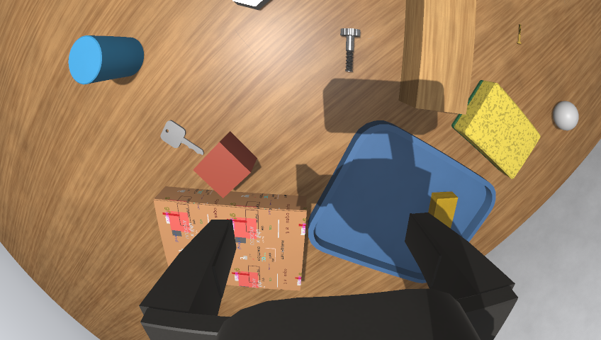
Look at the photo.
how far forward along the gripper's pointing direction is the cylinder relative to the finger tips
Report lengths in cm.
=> 12.0
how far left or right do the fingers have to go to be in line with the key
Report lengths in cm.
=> 14.1 left
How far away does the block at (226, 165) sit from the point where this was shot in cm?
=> 26.1
